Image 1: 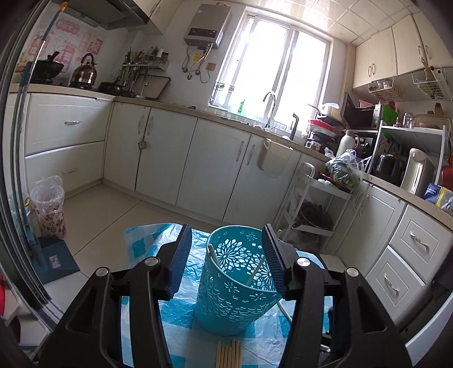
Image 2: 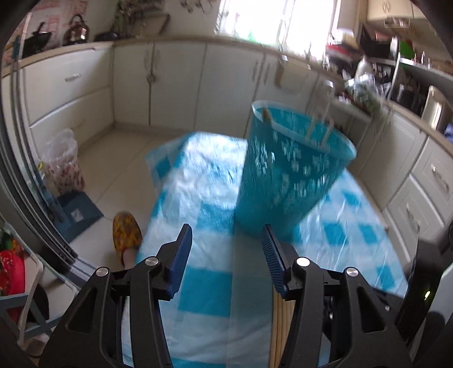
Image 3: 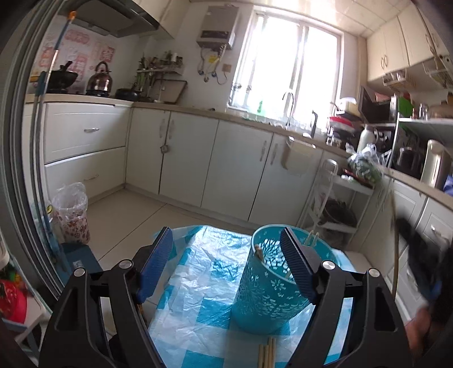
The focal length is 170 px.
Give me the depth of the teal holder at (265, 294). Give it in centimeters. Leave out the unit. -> 16.8
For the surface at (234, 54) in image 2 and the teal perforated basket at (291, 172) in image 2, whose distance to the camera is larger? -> surface at (234, 54) in image 2
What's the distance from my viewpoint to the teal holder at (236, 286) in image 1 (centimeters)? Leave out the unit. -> 15.2
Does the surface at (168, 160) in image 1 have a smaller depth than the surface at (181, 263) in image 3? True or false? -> False
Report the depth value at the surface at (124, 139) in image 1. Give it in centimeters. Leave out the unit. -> 114.3
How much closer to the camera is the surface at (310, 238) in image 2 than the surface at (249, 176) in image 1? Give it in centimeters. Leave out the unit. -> 91.2
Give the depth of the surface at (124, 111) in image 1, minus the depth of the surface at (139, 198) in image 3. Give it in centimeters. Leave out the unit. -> -24.5
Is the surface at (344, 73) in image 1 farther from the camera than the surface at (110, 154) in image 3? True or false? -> True
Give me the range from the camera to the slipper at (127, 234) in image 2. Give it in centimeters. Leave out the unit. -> 52.2
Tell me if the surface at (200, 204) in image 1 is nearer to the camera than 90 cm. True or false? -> False
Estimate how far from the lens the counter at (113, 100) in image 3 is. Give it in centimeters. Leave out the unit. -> 93.1
